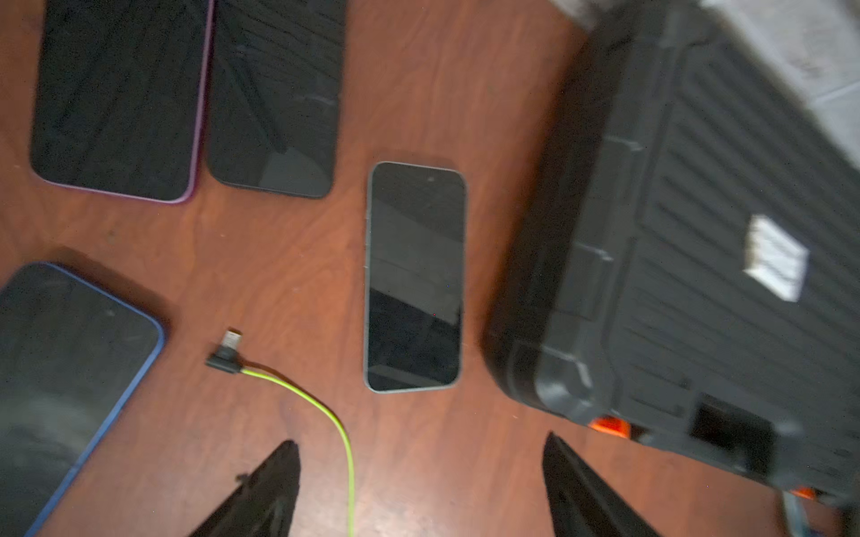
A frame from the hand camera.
> Let me know the depth of the grey-edged phone @ (414, 279). Measure in millimetres.
219
> Fingertips: closer than 300 mm to the angled plug @ (227, 356)? True or false?
true
> I need to point straight at the black case @ (698, 233). How much left/right, how much up/down? Measure in millimetres. Positive means right and up.
[+185, +21]
> Tell me whether the jaws would still fall short of the black case @ (698, 233) once pushed 210 mm along their axis. True or false?
false
